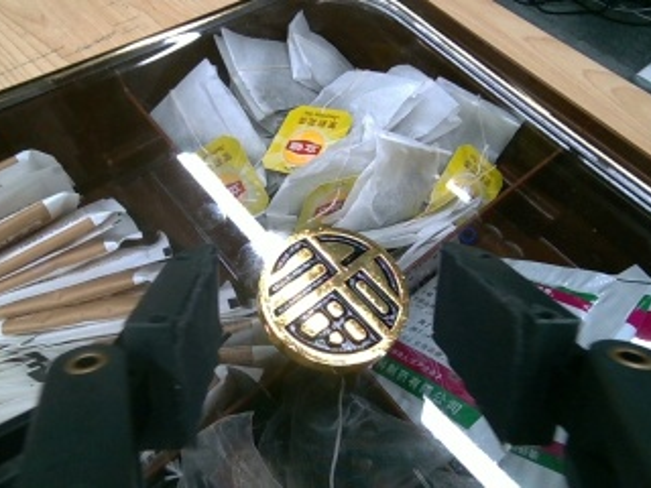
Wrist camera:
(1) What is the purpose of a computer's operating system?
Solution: An operating system manages a computer's hardware and allows other programs to run on it.
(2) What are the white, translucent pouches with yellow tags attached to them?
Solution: They are tea bags.
(3) Now find how far the gold knob at (x=332, y=297) is from point (x=228, y=72).
Solution: Roughly 0.123m.
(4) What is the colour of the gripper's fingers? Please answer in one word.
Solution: Black
(5) Estimate depth: point (x=407, y=216).
Solution: Roughly 0.172m from the viewpoint.
(6) distance from camera to the gold knob at (x=332, y=297)?
Solution: Looks like 0.092m.
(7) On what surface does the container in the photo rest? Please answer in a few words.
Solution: A light wooden surface
(8) Taking 0.1m as the threshold, is point (x=228, y=72) beyond it from the camera?
Solution: Yep
